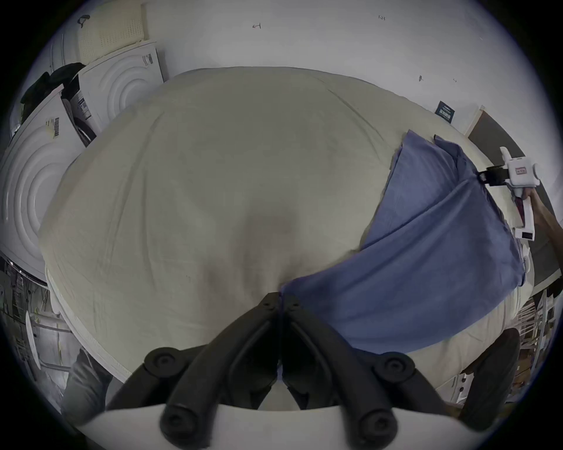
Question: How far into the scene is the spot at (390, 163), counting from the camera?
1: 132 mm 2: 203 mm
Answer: 2

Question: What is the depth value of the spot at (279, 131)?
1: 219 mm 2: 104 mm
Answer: 1

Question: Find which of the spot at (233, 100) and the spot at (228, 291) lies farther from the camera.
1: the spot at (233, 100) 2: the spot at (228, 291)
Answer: 1

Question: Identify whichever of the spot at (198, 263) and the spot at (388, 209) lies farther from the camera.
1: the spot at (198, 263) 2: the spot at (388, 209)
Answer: 2

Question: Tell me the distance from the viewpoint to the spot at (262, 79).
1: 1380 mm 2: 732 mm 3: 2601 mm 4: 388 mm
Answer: 4

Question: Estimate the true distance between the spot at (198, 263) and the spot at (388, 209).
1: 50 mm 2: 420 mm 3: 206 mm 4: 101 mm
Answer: 3

